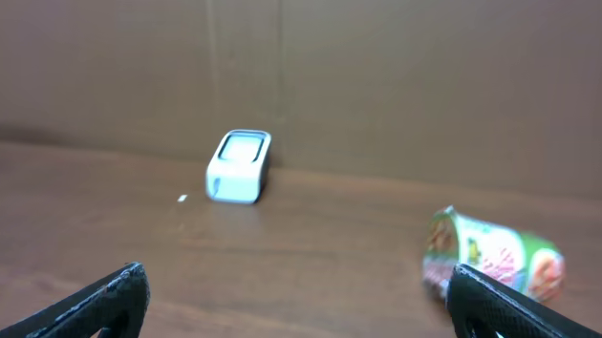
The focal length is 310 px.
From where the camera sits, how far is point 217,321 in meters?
0.307

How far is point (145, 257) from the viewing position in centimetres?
39.1

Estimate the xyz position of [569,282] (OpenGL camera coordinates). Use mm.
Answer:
(312, -132, -364)

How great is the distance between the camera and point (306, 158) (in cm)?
64.1

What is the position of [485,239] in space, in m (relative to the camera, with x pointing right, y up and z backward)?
(0.182, -0.069, -0.307)

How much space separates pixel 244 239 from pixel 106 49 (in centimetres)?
53.4

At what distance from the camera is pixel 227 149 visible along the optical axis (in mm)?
541

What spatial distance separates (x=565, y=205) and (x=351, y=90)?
1.351 ft

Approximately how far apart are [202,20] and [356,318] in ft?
1.846

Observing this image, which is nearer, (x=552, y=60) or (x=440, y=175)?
(x=552, y=60)

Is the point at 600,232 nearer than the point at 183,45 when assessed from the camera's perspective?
Yes

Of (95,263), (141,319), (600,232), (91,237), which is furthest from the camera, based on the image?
(600,232)

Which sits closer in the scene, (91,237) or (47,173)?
(91,237)

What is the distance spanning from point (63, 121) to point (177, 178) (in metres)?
0.400

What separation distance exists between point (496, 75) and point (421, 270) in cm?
35.1

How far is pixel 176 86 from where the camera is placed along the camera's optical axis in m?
0.645

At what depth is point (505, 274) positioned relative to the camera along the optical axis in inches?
11.77

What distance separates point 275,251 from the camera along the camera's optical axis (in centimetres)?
40.7

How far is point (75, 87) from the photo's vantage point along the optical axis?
2.314ft

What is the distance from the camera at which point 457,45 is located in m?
0.503

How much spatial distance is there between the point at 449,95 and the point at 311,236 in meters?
0.341

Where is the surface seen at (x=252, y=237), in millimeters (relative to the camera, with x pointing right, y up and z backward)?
(-68, -96, -435)

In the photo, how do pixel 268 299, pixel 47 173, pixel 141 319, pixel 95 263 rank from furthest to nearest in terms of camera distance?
pixel 47 173 > pixel 95 263 > pixel 268 299 > pixel 141 319
